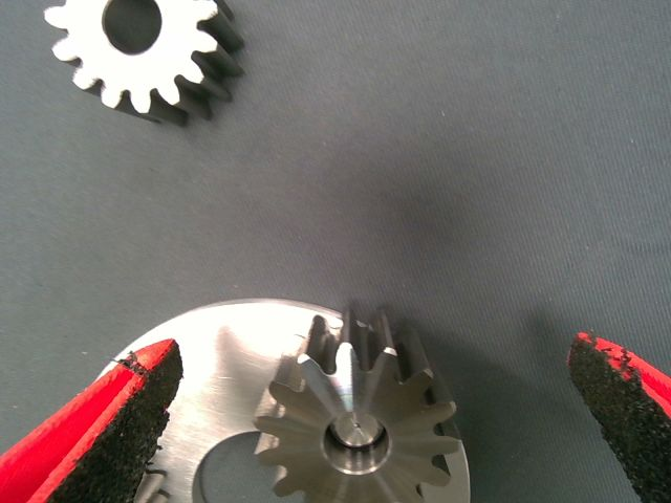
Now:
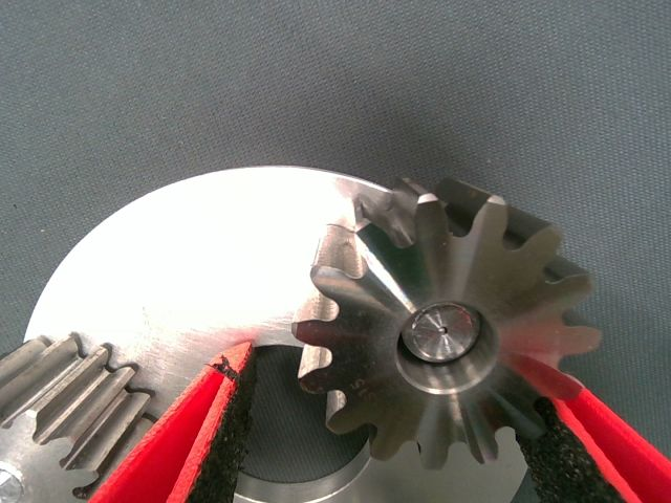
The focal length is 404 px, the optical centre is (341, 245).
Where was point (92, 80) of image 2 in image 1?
[119, 248]
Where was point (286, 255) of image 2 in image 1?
[258, 364]
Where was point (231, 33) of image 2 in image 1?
[212, 212]
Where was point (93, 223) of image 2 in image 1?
[120, 345]
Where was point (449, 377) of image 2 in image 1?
[363, 460]
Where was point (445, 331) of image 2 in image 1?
[357, 426]
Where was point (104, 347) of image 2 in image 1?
hidden
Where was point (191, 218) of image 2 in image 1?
[189, 341]
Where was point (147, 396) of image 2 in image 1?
[160, 476]
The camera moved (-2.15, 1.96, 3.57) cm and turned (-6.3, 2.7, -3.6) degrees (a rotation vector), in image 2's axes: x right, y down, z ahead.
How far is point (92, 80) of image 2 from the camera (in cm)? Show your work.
Same point in image 1: (119, 248)
Lens distortion: small
Without the rotation = (119, 248) rotated by (6.3, -2.7, 3.6) degrees = (93, 188)
Disparity in y = 188 - 80 = 108 px
Pixels from centre = 188 - 245 = -57 px
Depth = (focal length × move down - pixels from centre × move ahead) / disparity = (404 × 1.96 - (-57) × 3.57) / 108 = (791.84 - (-203.49)) / 108 = 995.33 / 108 = 9.2 cm
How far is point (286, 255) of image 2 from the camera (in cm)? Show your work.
Same point in image 1: (258, 364)
Lens distortion: small
Without the rotation = (258, 364) rotated by (6.3, -2.7, 3.6) degrees = (234, 312)
Disparity in y = 312 - 255 = 57 px
Pixels from centre = 312 - 245 = 67 px
Depth = (focal length × move down - pixels from centre × move ahead) / disparity = (404 × 1.96 - 67 × 3.57) / 57 = (791.84 - 239.19) / 57 = 552.65 / 57 = 9.7 cm
